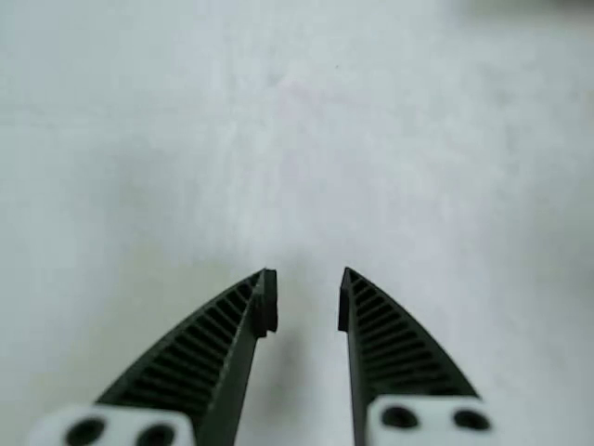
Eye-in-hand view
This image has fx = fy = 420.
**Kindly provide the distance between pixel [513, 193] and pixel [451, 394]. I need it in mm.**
Roughly 99 mm.

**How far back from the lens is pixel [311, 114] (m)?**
Roughly 0.182 m.

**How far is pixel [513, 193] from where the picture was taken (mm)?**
Roughly 153 mm.

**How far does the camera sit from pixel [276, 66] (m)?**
Roughly 0.194 m.

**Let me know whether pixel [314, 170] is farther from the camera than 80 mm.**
Yes.

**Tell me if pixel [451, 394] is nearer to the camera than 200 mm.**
Yes.

